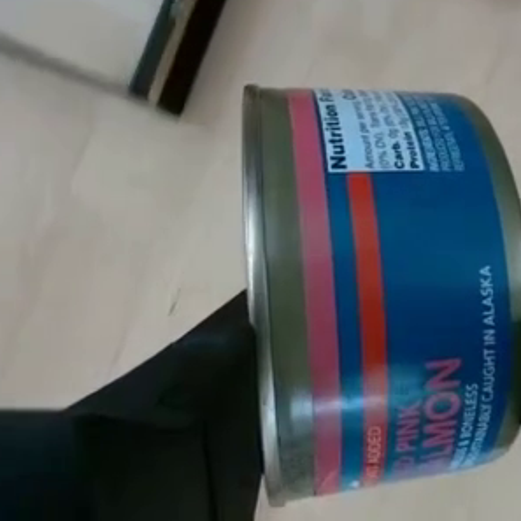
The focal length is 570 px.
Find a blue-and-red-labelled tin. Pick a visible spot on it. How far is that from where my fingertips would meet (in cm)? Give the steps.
Where the fingertips would meet: pixel (382, 310), depth: about 11.0 cm
Blue-and-red-labelled tin: pixel (388, 264), depth: about 8.5 cm
Ahead = object depth - fingertip depth = 8.5 - 11.0 = -2.5 cm
Right of the fingertips: about -0.1 cm
Down from the fingertips: about -1.1 cm
Total distance = sqrt(ahead^2 + right^2 + down^2) = sqrt((-2.5)^2 + (-0.1)^2 + (-1.1)^2) = 2.7 cm
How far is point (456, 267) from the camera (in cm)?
8.7
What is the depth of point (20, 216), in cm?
23.8
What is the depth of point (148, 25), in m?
0.188
